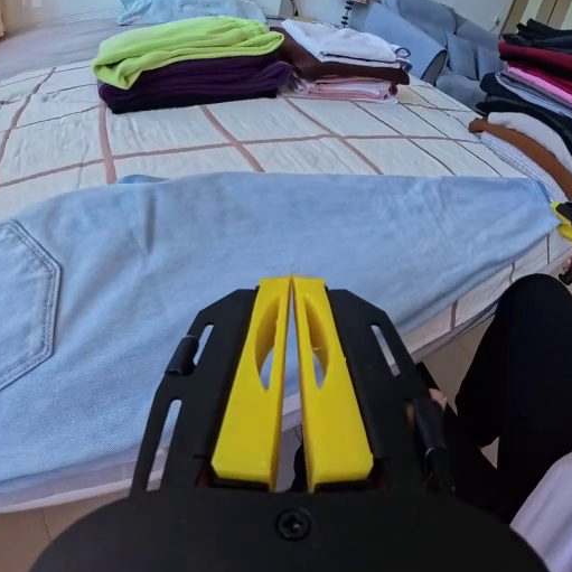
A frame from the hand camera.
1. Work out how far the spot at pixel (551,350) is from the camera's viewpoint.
roughly 49.6 cm
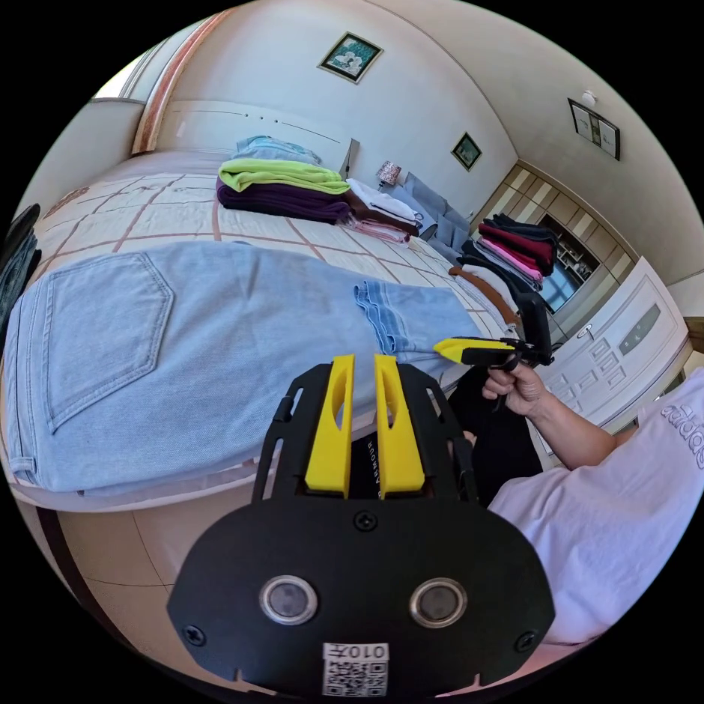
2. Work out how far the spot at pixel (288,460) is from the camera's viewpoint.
roughly 6.6 cm
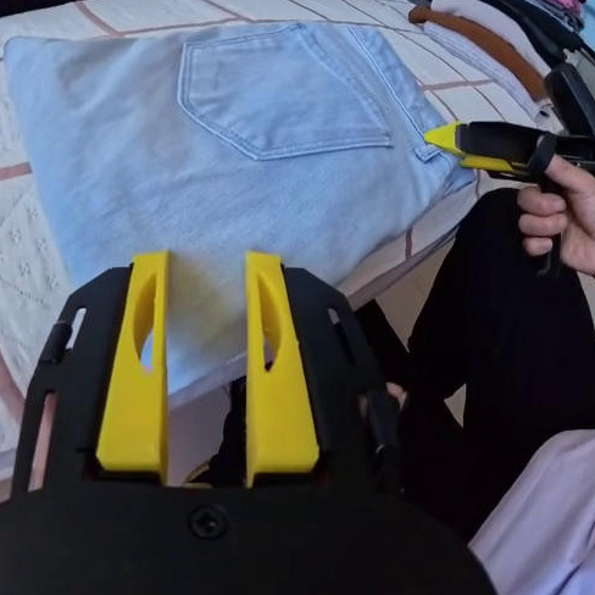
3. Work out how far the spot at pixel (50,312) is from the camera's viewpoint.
roughly 20.4 cm
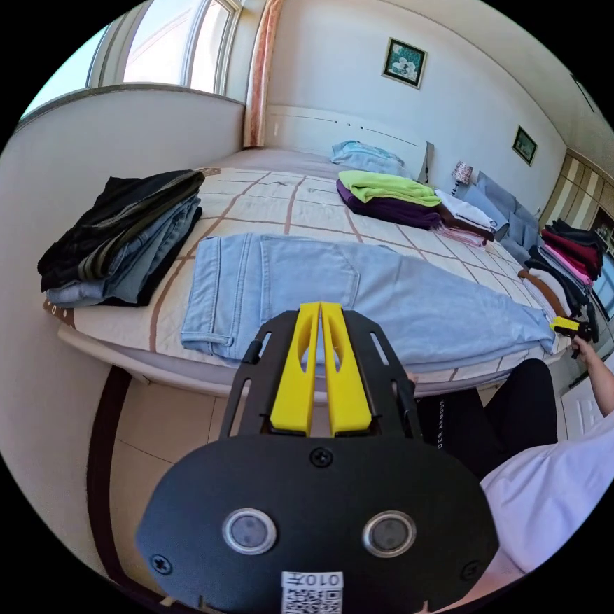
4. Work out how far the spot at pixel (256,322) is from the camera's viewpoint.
roughly 37.2 cm
